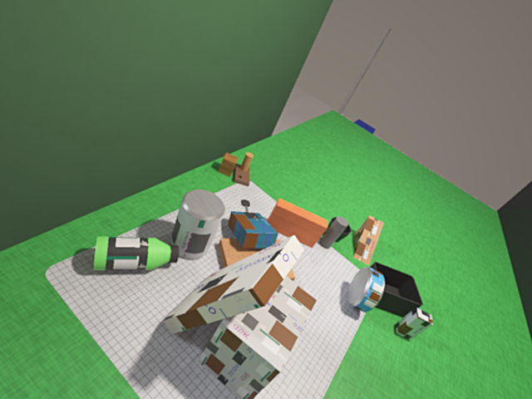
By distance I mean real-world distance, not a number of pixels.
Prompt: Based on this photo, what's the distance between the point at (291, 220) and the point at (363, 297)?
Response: 21.2 centimetres

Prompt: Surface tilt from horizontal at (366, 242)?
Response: 35°

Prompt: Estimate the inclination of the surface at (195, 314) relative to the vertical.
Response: 0°

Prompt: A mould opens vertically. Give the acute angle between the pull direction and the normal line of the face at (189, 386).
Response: 0°

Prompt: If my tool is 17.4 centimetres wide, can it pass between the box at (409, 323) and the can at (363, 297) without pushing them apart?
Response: no

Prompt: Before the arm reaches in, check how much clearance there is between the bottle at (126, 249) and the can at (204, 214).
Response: 0.5 centimetres

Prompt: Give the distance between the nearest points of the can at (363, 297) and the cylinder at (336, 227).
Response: 9.2 centimetres

